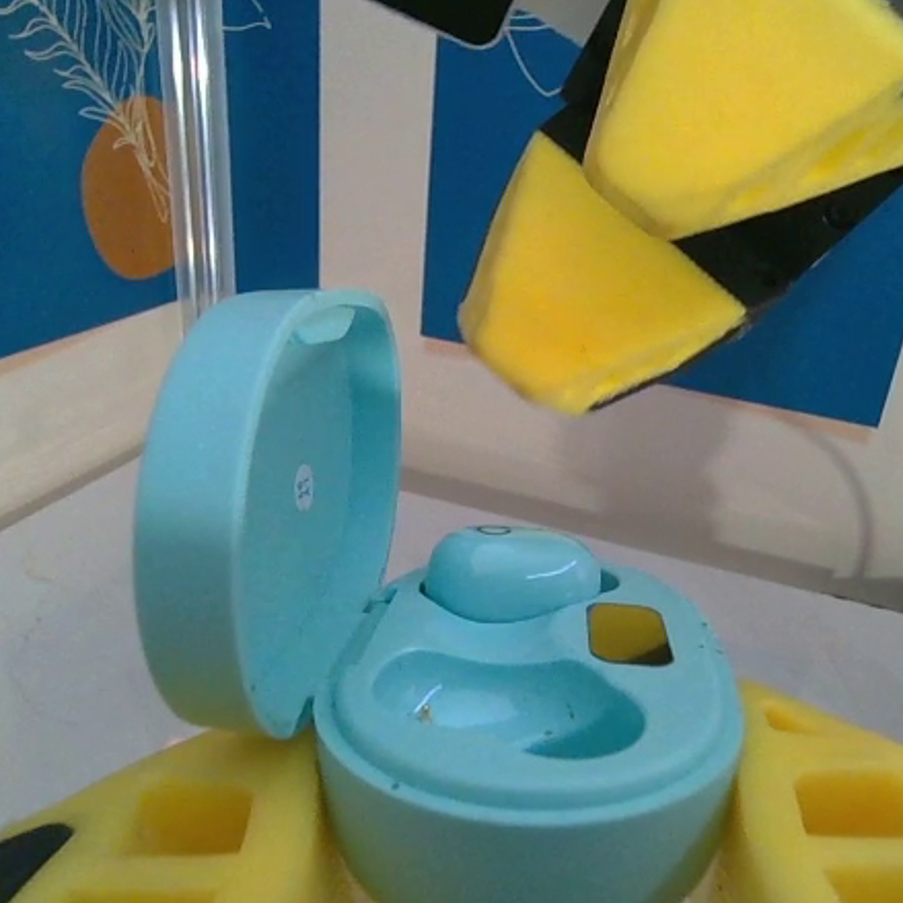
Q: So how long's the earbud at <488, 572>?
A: 20 mm
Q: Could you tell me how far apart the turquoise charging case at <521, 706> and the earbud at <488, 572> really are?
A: 17 mm
